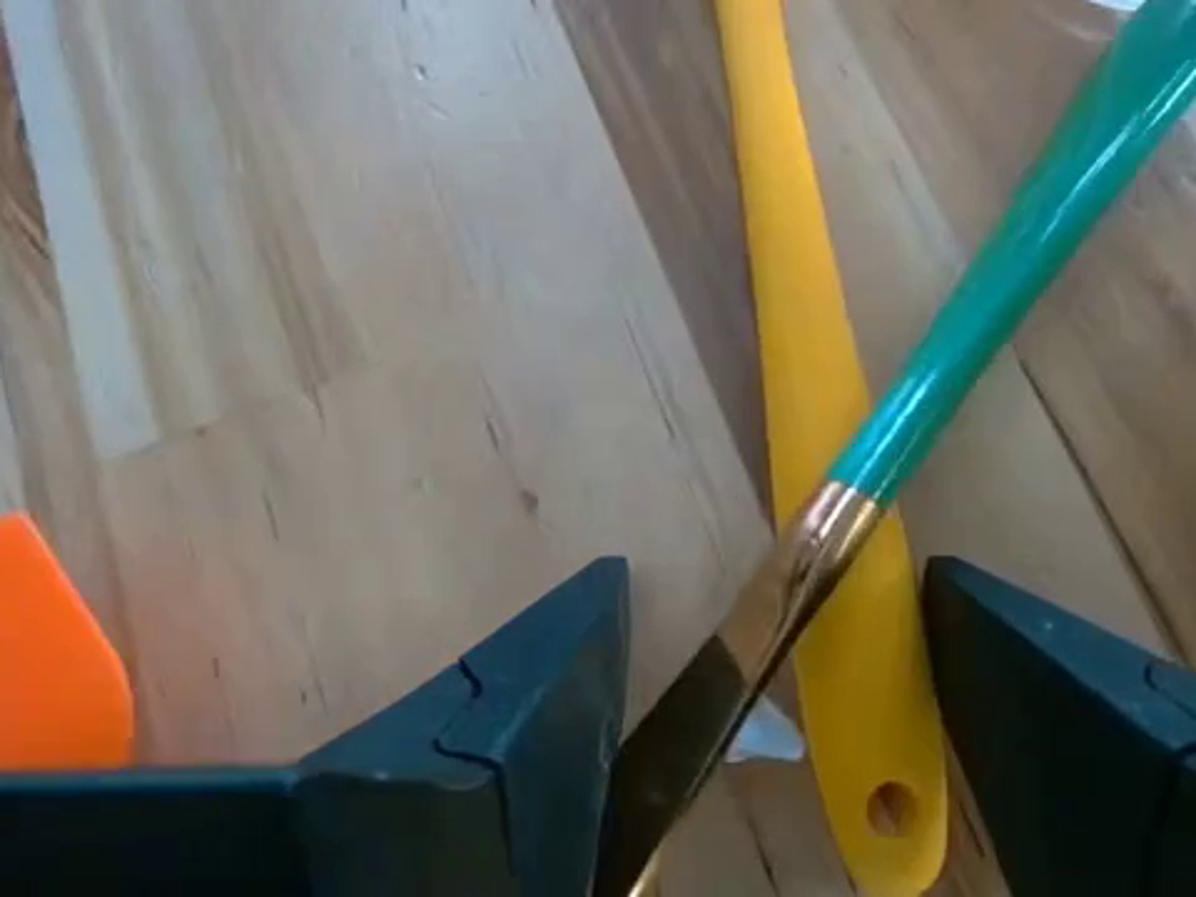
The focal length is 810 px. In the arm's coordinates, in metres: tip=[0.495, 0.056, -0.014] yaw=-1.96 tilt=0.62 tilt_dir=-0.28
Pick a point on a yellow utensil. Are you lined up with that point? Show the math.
Yellow utensil: pixel (873, 721)
Spot straight below the gripper: (790, 585)
Gap right in the picture ≈ 0.009 m
Gap up in the picture ≈ -0.016 m
Picture right, in the arm's axes = (cos(yaw), sin(yaw)) = (cos(-1.96), sin(-1.96)) = (-0.379, -0.925)
Picture up, in the arm's axes = (-sin(yaw), cos(yaw)) = (0.925, -0.379)
Move = gap right * picture right + gap up * picture up = 0.009 * (-0.379, -0.925) + (-0.016) * (0.925, -0.379) = (-0.018, -0.002) m
New position = tip + move = (0.495, 0.056) + (-0.018, -0.002) = (0.477, 0.054) m
Distance to move = sqrt((-0.018)^2 + (-0.002)^2) = 0.018 m
Lined up (within 0.02 m)? 0.018 < 0.02, so yes
